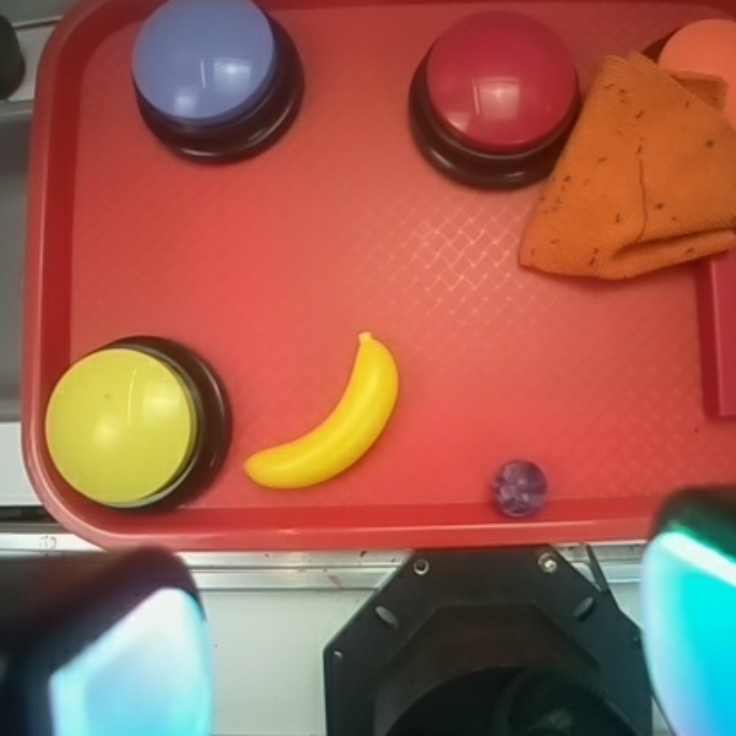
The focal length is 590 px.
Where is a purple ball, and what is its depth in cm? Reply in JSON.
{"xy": [521, 482], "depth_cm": 26.9}
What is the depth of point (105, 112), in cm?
30.1
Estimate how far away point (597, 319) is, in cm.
29.5
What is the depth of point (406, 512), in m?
0.285
